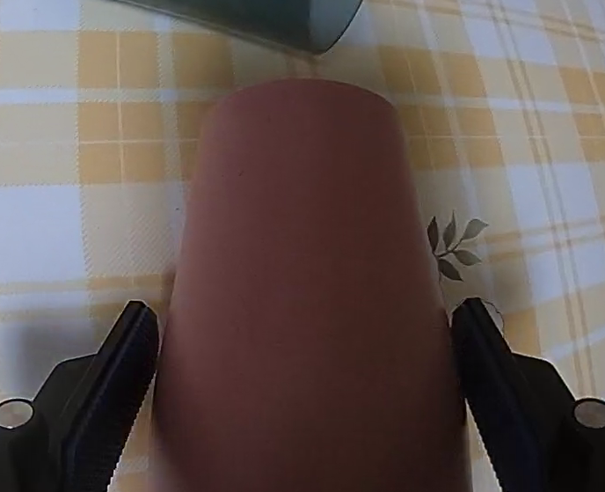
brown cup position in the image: column 306, row 339
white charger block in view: false
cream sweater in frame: false
